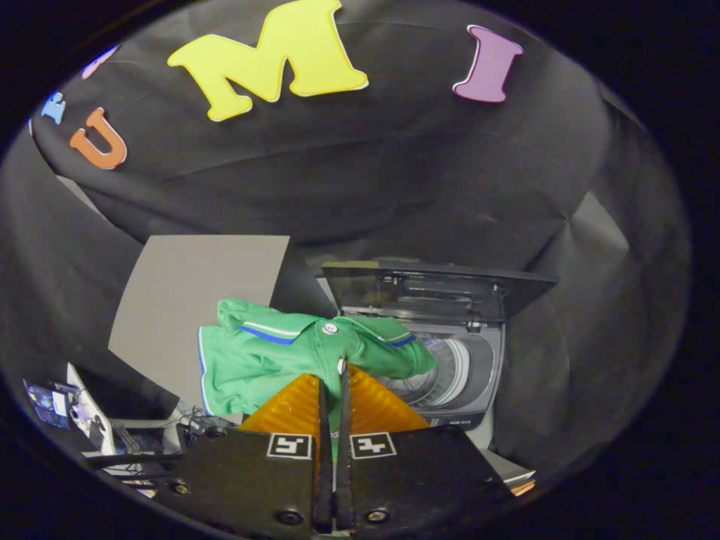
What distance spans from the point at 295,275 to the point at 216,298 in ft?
0.429

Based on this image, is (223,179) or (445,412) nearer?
(445,412)

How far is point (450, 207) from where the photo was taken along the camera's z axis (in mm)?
794

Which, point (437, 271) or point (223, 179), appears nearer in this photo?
point (437, 271)

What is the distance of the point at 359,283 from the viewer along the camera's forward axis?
0.361 m

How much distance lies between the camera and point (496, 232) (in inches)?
30.18

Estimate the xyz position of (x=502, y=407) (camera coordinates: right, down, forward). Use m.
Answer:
(0.650, 0.678, 0.738)

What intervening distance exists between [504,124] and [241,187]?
0.805 metres

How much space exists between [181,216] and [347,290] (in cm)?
88.5

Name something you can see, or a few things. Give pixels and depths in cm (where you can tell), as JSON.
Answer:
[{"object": "grey board", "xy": [188, 292], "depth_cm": 30.5}, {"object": "washing machine", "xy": [458, 375]}, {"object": "green polo shirt", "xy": [271, 352]}]

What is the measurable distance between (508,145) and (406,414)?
2.337 ft

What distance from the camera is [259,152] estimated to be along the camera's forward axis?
0.521 meters

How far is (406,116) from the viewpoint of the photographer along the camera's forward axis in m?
0.434

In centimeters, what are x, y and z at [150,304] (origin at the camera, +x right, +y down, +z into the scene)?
(-36.0, 6.7, 29.5)

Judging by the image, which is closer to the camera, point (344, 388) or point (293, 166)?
point (344, 388)

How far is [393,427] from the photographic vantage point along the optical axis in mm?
75

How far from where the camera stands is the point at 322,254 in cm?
120.9

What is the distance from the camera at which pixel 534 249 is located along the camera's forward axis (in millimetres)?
659
